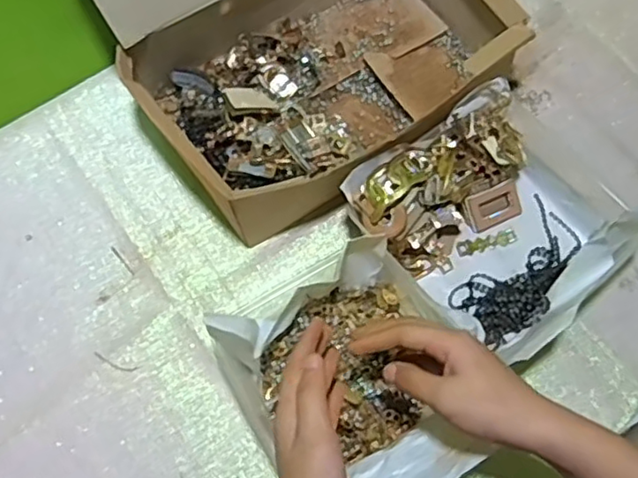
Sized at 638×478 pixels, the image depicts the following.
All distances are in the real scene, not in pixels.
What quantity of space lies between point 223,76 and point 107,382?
31.5cm

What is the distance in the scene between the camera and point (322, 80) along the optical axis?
0.66 metres

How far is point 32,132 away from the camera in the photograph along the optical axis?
26.19 inches

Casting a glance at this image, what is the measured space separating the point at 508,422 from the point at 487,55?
31.8cm

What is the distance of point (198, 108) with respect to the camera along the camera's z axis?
2.081 feet

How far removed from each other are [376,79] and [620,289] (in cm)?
31.7

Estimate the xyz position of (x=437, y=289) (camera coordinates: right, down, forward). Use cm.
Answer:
(11.1, 4.7, 58.2)

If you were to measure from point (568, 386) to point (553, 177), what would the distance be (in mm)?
199

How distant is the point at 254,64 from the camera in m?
0.64

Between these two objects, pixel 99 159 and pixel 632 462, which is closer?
pixel 632 462

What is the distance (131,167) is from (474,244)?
0.35m

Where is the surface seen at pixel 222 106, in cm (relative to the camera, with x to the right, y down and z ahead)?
(-9.1, -12.9, 61.8)

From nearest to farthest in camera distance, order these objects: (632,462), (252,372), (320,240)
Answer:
(632,462) < (252,372) < (320,240)

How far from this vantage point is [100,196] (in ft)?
2.11

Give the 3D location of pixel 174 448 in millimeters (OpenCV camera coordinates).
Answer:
(-122, 178, 554)

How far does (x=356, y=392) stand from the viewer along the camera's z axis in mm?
507

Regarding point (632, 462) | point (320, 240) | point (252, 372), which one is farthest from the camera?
point (320, 240)

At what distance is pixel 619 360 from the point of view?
1.816ft

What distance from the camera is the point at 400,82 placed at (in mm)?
643

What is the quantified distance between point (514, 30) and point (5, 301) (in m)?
0.53

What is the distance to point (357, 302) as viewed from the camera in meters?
0.55

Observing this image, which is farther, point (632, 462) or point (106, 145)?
point (106, 145)

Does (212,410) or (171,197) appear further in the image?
(171,197)
